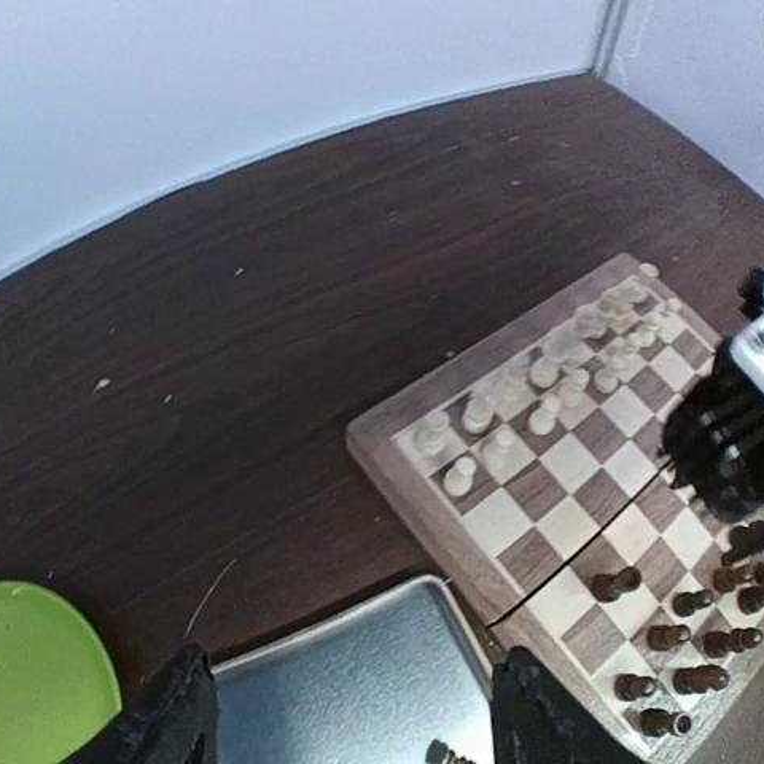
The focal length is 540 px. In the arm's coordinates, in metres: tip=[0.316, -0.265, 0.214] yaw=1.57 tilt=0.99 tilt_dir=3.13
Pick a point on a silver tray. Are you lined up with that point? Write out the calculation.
Silver tray: pixel (384, 680)
Going straight down, the gripper lands at: (350, 691)
Error right in the picture ≈ 0.018 m
Error up in the picture ≈ 0.006 m
Picture right, in the arm's axes = (cos(yaw), sin(yaw)) = (cos(1.57), sin(1.57)) = (0.001, 1.000)
Picture up, in the arm's axes = (-sin(yaw), cos(yaw)) = (-1.000, 0.001)
Move = error right × picture right + error up × picture up = 0.018 × (0.001, 1.000) + 0.006 × (-1.000, 0.001) = (-0.006, 0.018) m
Target = tip + move = (0.316, -0.265) + (-0.006, 0.018) = (0.310, -0.247) m
Length of the move = √((-0.006)² + 0.018²) = 0.019 m
Lined up (within 0.02 m)? 0.019 < 0.02, so yes
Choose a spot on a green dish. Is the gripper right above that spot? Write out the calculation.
Green dish: pixel (19, 688)
Going straight down, the gripper lands at: (350, 691)
Error right in the picture ≈ -0.200 m
Error up in the picture ≈ -0.022 m
Picture right, in the arm's axes = (cos(yaw), sin(yaw)) = (cos(1.57), sin(1.57)) = (0.001, 1.000)
Picture up, in the arm's axes = (-sin(yaw), cos(yaw)) = (-1.000, 0.001)
Move = error right × picture right + error up × picture up = -0.200 × (0.001, 1.000) + (-0.022) × (-1.000, 0.001) = (0.022, -0.200) m
Target = tip + move = (0.316, -0.265) + (0.022, -0.200) = (0.338, -0.465) m
Length of the move = √(0.022² + (-0.200)²) = 0.201 m
Lined up (within 0.02 m)? 0.201 ≥ 0.02, so no
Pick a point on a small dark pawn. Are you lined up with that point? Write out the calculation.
Small dark pawn: pixel (688, 604)
Going straight down, the gripper lands at: (350, 691)
Error right in the picture ≈ 0.191 m
Error up in the picture ≈ 0.029 m
Picture right, in the arm's axes = (cos(yaw), sin(yaw)) = (cos(1.57), sin(1.57)) = (0.001, 1.000)
Picture up, in the arm's axes = (-sin(yaw), cos(yaw)) = (-1.000, 0.001)
Move = error right × picture right + error up × picture up = 0.191 × (0.001, 1.000) + 0.029 × (-1.000, 0.001) = (-0.029, 0.191) m
Target = tip + move = (0.316, -0.265) + (-0.029, 0.191) = (0.287, -0.074) m
Length of the move = √((-0.029)² + 0.191²) = 0.193 m
Lined up (within 0.02 m)? 0.193 ≥ 0.02, so no
